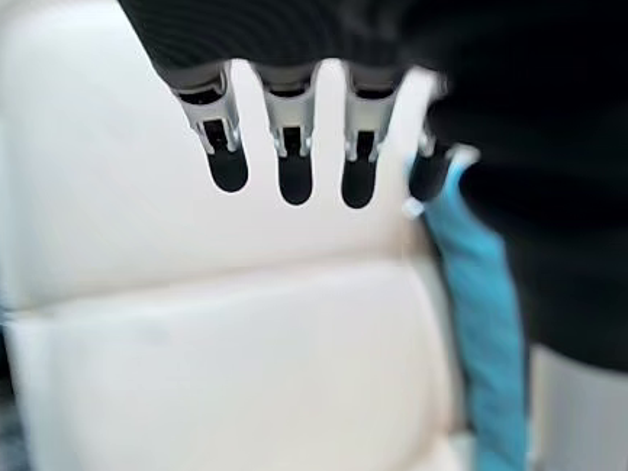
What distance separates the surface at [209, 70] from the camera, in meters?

0.109

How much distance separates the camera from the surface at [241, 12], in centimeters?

8.1

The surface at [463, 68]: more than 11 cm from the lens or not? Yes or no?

no

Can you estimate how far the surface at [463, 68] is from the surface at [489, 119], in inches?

0.3

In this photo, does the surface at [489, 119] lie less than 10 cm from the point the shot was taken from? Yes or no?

yes

